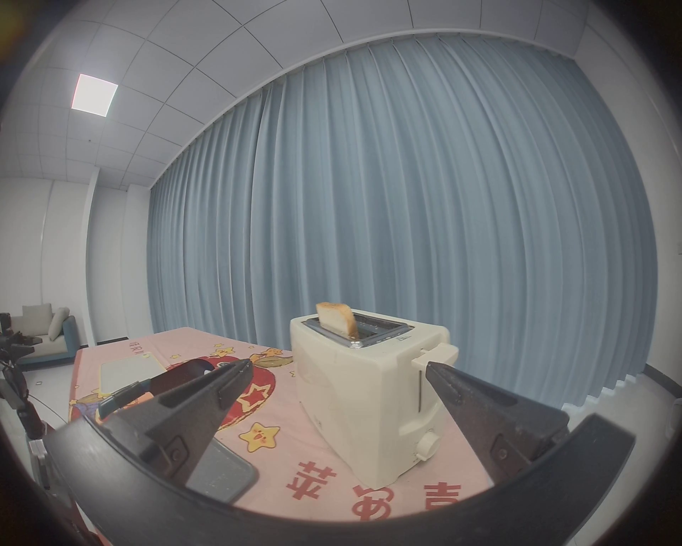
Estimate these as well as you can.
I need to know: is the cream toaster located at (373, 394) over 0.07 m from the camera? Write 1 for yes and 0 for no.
1
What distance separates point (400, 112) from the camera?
roughly 86 cm
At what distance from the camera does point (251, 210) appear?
roughly 120 cm
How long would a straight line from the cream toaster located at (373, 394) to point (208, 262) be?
roughly 181 cm
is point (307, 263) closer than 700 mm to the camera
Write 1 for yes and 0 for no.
0
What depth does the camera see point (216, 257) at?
roughly 140 cm
